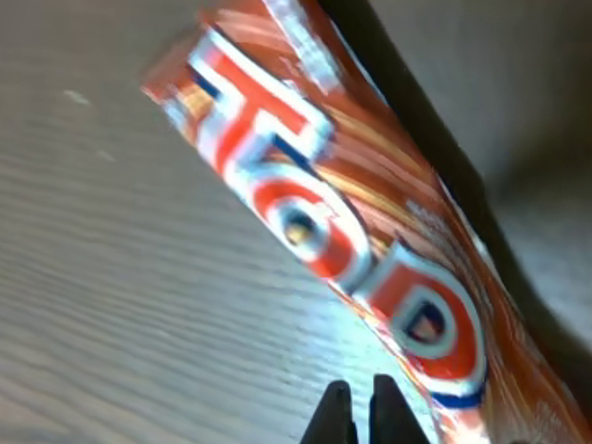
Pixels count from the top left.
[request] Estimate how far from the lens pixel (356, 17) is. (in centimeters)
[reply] 12cm.
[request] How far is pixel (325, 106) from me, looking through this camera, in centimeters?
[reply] 11cm.
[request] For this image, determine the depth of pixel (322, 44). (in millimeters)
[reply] Roughly 109mm.
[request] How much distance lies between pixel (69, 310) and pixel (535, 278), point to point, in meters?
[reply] Looks like 0.15m.
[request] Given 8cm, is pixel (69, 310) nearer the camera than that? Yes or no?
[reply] No.
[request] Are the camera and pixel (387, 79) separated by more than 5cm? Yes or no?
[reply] Yes.
